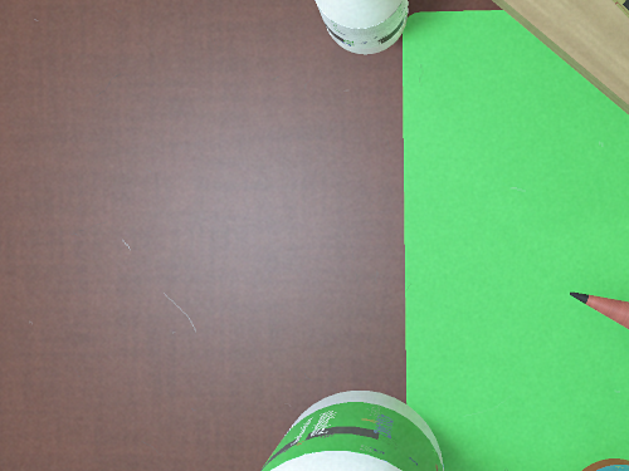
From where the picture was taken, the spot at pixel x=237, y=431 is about 52 cm away.
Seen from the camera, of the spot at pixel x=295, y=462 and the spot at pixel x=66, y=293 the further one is the spot at pixel x=66, y=293.
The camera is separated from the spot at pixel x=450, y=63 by 51 cm.
